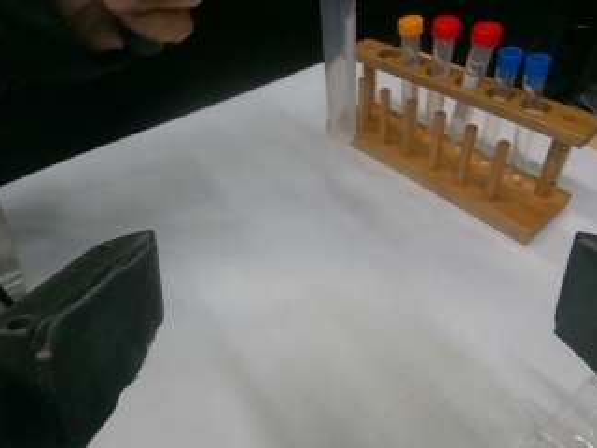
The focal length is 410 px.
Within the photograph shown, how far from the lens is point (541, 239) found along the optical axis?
31.8cm

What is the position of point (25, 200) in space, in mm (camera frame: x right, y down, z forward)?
(-275, -24, 419)

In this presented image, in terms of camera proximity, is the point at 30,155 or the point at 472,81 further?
the point at 30,155

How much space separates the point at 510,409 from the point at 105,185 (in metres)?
0.402

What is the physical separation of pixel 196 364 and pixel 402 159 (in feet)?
0.832

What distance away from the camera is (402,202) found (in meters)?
0.363

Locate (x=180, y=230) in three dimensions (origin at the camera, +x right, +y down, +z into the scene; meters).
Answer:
(-0.105, 0.006, 0.366)

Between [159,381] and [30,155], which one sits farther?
[30,155]

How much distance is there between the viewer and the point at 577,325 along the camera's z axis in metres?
0.078

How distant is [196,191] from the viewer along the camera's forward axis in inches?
15.83

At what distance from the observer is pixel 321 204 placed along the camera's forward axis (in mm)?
372

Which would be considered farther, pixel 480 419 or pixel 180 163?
pixel 180 163

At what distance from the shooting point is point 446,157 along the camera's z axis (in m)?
0.381

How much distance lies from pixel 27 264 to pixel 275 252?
0.703ft

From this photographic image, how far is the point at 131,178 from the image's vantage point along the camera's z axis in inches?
16.80

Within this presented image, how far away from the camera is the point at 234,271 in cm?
32.6

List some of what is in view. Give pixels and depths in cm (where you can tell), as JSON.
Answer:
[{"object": "rack", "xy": [519, 211], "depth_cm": 32.2}, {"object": "held tube", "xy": [338, 64]}]

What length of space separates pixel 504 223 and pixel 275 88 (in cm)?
34.6
